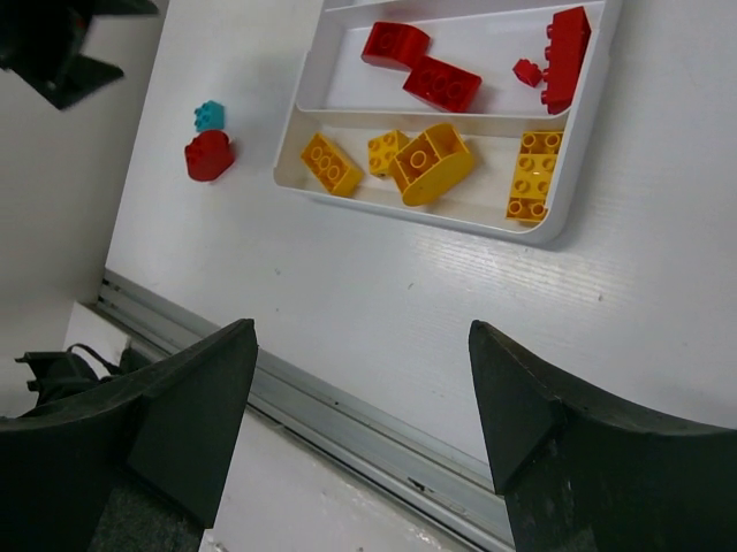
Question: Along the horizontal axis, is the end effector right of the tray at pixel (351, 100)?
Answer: Yes

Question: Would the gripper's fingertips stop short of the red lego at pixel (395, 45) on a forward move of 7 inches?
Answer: Yes

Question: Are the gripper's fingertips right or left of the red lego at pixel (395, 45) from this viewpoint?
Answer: Left

